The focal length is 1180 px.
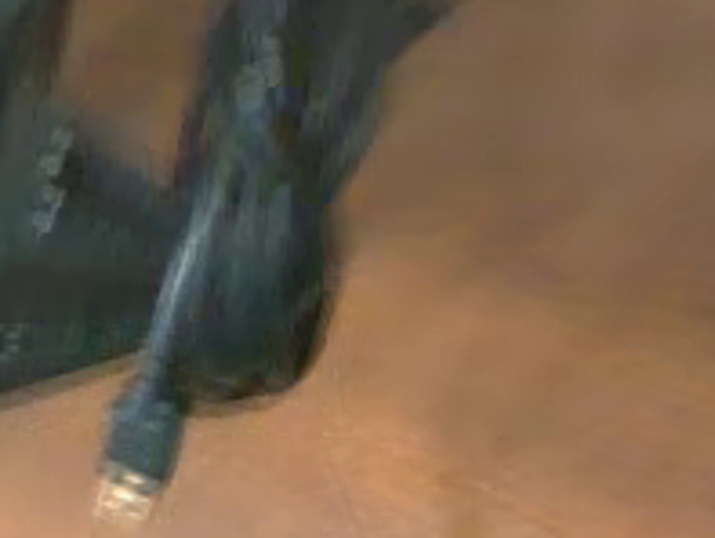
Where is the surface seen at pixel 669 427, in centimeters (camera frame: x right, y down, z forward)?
(7.4, 3.9, 31.5)

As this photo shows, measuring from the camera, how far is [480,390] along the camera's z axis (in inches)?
14.38

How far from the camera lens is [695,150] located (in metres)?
0.351

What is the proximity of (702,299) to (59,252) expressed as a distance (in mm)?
169

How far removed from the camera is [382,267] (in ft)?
1.398

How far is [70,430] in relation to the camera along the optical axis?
0.538 m

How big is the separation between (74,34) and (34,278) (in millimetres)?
583

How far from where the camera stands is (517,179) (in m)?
0.398

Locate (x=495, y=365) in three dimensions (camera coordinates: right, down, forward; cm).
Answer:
(3.8, 2.8, 36.7)

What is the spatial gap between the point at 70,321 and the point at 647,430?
0.151m

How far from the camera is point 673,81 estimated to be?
36.9 centimetres

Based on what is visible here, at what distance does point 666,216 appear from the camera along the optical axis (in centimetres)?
34.8

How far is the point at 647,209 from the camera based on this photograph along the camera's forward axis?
0.353 meters

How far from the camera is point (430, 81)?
0.457 m

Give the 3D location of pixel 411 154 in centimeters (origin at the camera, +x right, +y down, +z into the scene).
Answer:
(1.7, -4.2, 44.4)
